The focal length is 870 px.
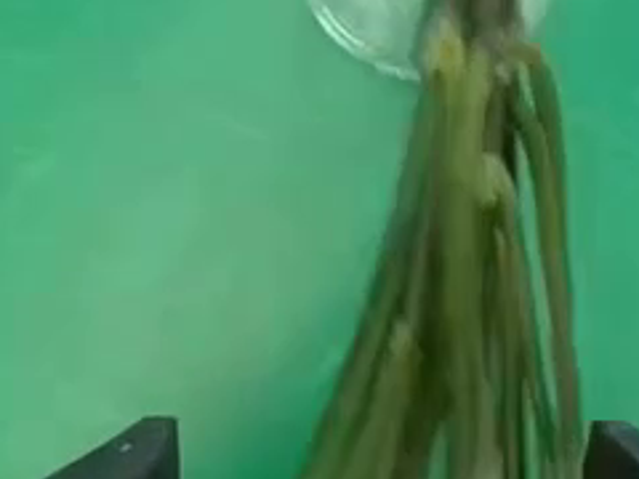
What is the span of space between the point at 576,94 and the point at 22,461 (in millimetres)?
153

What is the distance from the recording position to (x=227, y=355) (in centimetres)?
19.4

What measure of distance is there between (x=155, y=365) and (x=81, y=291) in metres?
0.024

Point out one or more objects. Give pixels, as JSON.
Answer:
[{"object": "stems", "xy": [379, 464]}]

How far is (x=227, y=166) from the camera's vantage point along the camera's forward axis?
0.202 metres

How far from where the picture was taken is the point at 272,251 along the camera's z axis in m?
0.199

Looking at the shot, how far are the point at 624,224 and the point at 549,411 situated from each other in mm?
48

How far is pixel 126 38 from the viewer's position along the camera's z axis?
207mm

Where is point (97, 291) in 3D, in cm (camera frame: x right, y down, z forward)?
(-5.1, 1.2, 19.6)

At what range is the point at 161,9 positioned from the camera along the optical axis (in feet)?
0.684

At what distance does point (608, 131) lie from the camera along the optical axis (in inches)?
8.13

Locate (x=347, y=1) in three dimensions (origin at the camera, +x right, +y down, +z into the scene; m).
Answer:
(0.006, -0.056, 0.210)

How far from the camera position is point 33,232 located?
0.198 m

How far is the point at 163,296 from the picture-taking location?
0.196 m
